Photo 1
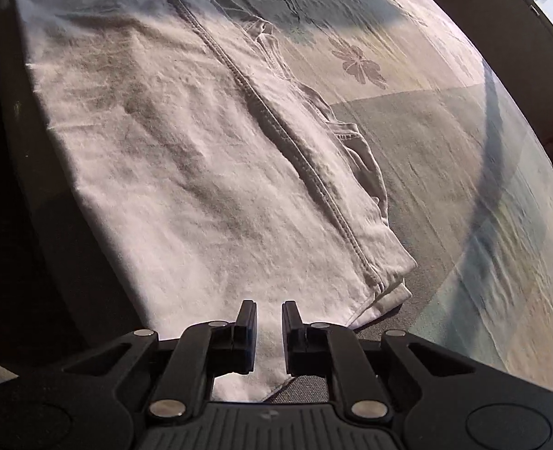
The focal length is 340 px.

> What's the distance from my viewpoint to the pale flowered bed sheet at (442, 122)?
About 0.499 metres.
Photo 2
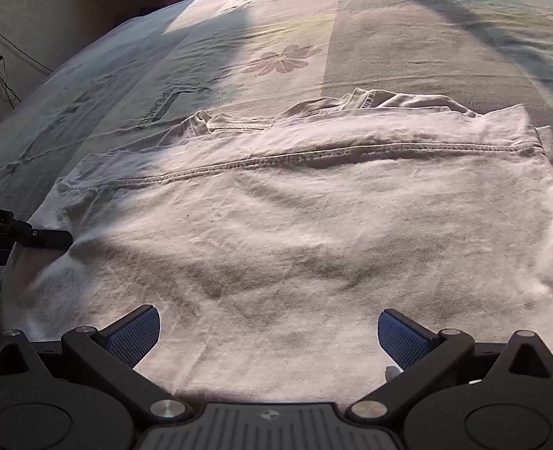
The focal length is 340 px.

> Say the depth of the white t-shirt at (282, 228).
About 0.218 metres.
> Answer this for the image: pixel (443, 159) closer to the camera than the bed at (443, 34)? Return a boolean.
True
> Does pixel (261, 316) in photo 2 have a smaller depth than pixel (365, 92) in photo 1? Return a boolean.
True
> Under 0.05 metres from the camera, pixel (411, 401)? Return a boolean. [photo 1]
False
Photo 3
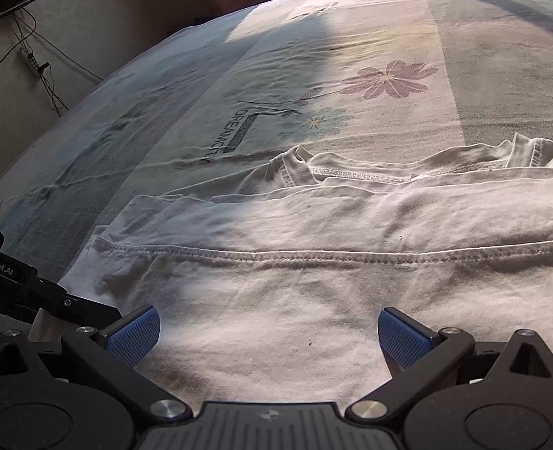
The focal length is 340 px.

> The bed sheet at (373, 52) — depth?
About 0.377 metres.
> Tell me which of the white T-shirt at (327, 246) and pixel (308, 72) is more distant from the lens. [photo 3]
Pixel (308, 72).
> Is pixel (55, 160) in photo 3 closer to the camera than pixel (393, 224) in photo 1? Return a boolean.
False
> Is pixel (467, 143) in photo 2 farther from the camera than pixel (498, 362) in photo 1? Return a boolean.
False
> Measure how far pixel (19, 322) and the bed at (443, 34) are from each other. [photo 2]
About 0.572 metres.
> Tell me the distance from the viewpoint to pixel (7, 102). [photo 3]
About 1.239 metres.
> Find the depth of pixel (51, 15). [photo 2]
About 1.557 metres.
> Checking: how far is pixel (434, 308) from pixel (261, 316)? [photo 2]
About 0.091 metres.
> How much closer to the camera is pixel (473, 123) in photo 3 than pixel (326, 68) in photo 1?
0.172 metres.
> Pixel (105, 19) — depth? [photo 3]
About 1.725 metres.
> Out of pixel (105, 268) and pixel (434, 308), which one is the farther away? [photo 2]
Pixel (105, 268).
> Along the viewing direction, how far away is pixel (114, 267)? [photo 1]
About 0.191 metres.
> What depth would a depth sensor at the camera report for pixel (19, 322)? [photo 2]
About 0.224 metres.
